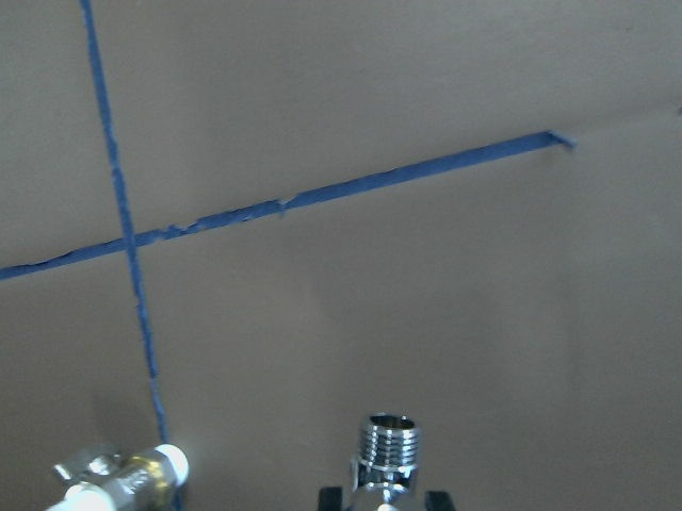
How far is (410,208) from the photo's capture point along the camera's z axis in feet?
1.073

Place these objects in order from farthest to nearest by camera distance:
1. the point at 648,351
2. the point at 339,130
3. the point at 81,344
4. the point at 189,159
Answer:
the point at 81,344, the point at 189,159, the point at 339,130, the point at 648,351

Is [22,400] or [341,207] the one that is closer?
[341,207]

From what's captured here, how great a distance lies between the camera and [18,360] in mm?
408

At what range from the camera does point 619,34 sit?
0.294m

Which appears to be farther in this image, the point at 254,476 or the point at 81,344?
the point at 81,344

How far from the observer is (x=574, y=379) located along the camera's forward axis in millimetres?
302

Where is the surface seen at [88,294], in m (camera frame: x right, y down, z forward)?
(-0.201, 0.032, 0.390)

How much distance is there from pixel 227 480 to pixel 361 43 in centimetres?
32.5

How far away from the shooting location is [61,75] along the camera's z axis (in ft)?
1.298

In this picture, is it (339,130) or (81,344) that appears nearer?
(339,130)

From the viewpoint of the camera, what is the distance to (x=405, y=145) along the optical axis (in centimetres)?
32.7

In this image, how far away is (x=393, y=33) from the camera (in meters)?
0.329

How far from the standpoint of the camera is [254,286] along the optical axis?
355 millimetres

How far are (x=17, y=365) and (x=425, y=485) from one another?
341 millimetres

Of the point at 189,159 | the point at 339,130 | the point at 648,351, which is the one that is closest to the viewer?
the point at 648,351

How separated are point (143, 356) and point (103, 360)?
0.119 feet

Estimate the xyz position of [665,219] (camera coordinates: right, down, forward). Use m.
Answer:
(0.190, -0.020, 0.289)

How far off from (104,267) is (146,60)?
16.3cm

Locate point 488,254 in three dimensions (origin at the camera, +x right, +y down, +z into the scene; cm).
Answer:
(9.3, 0.1, 31.5)

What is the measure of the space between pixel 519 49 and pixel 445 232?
0.123 meters

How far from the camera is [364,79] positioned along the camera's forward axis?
33.4cm

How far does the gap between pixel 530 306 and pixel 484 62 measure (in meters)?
0.158
